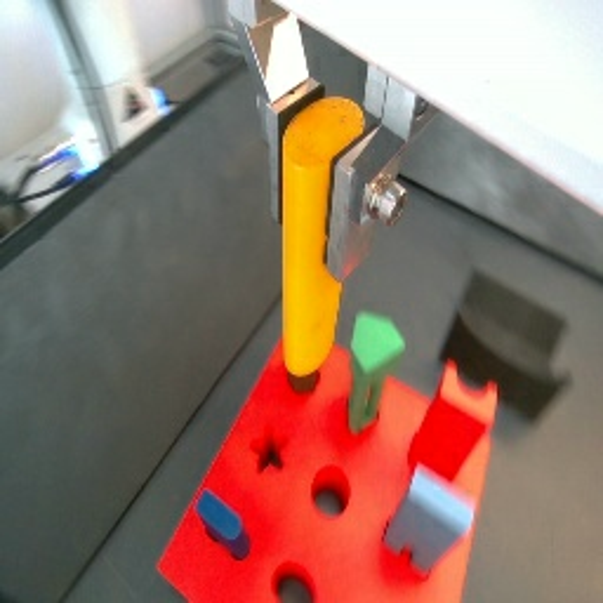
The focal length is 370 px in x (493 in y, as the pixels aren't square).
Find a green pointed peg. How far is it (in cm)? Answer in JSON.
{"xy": [370, 375], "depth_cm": 29.6}
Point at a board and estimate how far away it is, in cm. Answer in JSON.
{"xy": [248, 465], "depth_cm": 35.4}
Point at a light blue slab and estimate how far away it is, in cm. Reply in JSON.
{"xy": [427, 512], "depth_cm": 24.4}
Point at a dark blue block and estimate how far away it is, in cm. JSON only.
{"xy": [224, 526], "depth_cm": 28.0}
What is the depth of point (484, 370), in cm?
42.7
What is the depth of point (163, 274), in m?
0.41
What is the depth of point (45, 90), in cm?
72.6
